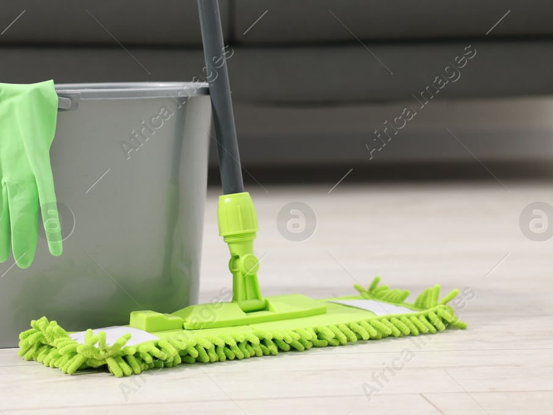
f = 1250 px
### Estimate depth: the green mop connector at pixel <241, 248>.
1.19 m

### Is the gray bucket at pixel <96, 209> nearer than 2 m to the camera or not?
Yes

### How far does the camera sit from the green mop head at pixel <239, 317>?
1.15 m

